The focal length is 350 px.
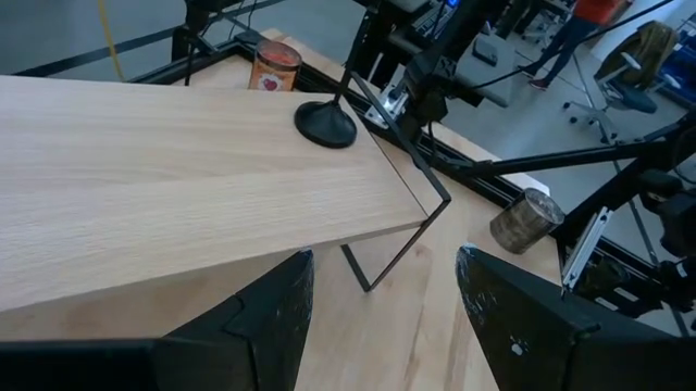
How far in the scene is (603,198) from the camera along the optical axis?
0.606 metres

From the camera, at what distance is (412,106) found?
0.649m

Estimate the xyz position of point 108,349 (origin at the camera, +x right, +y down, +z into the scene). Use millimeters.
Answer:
(-25, 15, 35)

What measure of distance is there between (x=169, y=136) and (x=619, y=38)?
533.6cm

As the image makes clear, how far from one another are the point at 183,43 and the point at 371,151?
0.451 meters

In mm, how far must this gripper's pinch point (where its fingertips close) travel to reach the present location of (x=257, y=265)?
161

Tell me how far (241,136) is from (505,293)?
0.933ft

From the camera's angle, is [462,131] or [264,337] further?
[462,131]

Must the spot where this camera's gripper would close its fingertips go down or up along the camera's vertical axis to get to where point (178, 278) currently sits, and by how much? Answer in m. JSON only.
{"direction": "down", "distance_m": 0.031}

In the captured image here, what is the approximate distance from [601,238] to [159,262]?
791mm

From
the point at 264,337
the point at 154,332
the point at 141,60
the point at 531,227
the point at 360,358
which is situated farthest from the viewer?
the point at 141,60

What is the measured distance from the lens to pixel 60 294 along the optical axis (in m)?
0.184

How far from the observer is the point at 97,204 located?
22.4 centimetres

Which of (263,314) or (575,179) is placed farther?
(575,179)

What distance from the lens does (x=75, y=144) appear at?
247 mm

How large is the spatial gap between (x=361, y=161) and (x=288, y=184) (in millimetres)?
91

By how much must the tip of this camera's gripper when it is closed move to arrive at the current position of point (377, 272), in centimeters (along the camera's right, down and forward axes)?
(2.6, 7.7, 35.2)

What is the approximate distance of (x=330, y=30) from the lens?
9.808ft

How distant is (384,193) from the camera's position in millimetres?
340

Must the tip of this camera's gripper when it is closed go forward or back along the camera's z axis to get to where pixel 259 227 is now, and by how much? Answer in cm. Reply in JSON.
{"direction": "forward", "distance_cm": 15.1}

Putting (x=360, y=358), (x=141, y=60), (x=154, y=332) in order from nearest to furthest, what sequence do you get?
(x=154, y=332) → (x=360, y=358) → (x=141, y=60)

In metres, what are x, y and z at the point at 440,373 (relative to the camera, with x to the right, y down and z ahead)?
(0.103, 0.199, 0.399)

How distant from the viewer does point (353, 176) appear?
340 mm

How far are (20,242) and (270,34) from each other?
0.705 metres

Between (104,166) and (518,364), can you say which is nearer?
(518,364)

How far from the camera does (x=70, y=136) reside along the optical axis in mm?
250

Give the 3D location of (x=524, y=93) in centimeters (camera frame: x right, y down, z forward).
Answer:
(192.6, -116.3, 387.1)
